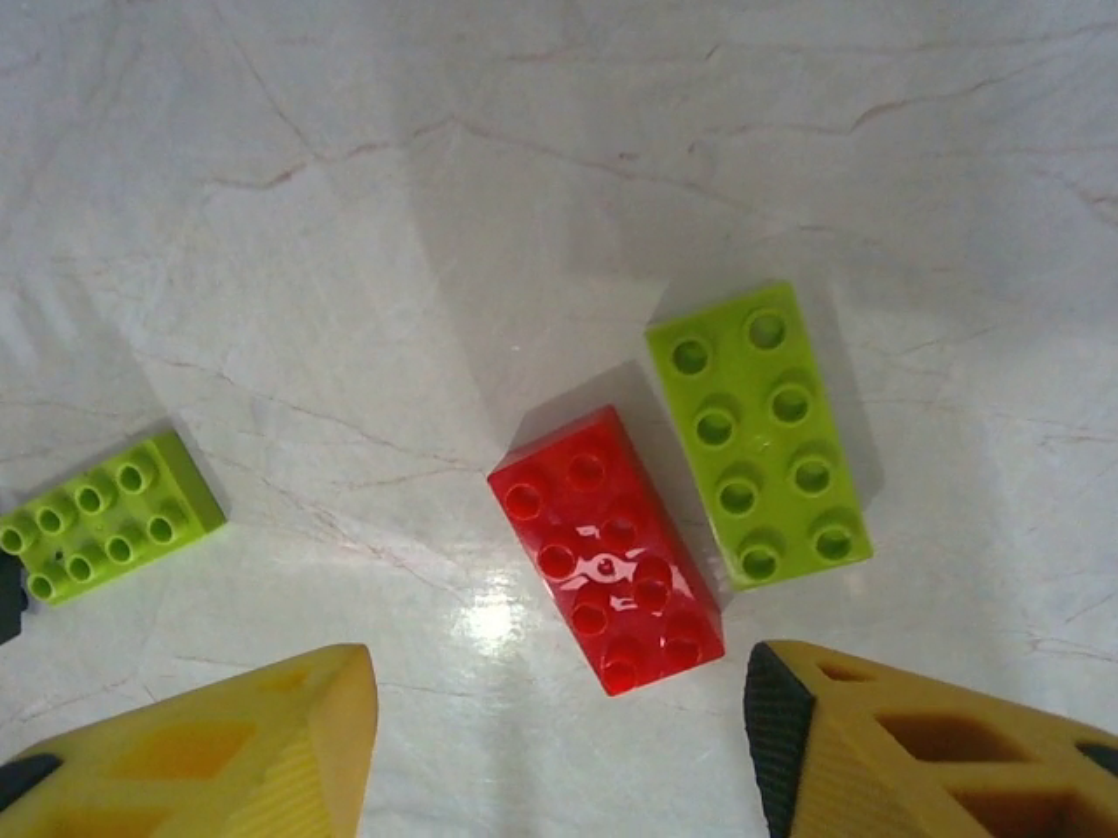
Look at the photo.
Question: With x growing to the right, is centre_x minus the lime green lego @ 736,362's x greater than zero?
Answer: no

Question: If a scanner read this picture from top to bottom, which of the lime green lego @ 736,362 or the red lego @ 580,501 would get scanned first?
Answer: the lime green lego

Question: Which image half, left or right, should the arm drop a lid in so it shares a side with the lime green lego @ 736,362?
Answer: right

